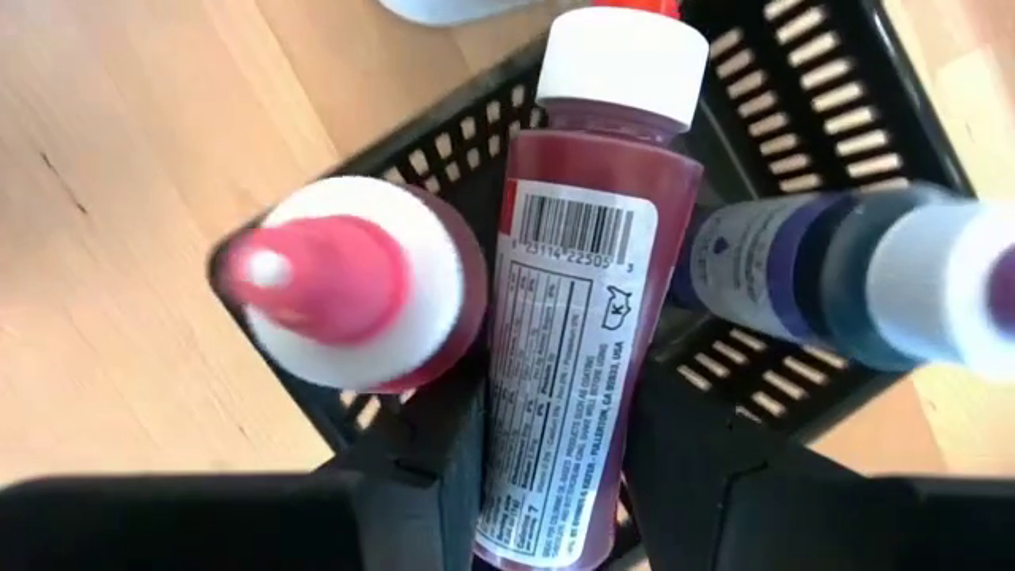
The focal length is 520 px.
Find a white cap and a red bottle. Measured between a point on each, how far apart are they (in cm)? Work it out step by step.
White cap: pixel (625, 57), depth ≈ 7.5 cm
Red bottle: pixel (600, 192), depth ≈ 7.7 cm
Difference in the image plane ≈ 2.0 cm
Depth difference = 7.7 − 7.5 = 0.2 cm
Total distance = √(difference in the image plane² + depth difference²) = √(2.0² + 0.2²) = 2.0 cm
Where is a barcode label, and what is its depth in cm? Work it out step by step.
Location: (568, 224)
Edge pixels: (521, 218), (629, 238)
Apparent size = √((629 − 521)² + (238 − 218)²) = 110 px
Actual size ≈ 1.7 cm
Distance from the camera = focal length × actual size / apparent size = 520 × 1.7 / 110 = 8.0 cm
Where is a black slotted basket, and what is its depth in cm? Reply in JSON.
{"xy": [815, 121], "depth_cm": 14.2}
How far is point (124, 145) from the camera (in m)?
0.151
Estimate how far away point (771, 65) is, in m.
0.144
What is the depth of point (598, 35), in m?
0.076
